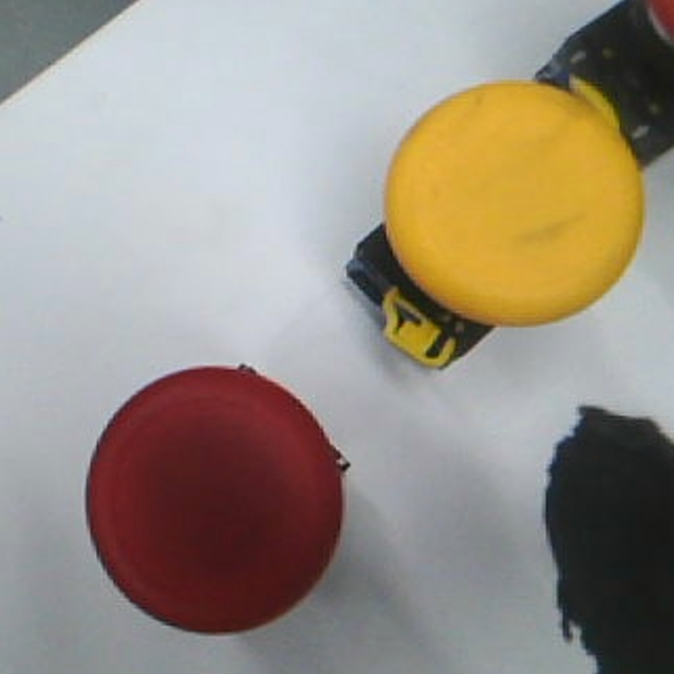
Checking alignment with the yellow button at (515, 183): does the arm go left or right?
Right

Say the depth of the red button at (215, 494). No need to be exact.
15 cm

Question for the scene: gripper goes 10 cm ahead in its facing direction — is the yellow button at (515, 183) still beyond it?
Nope

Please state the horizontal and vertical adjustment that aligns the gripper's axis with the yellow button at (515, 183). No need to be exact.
5 cm to the right; 3 cm up

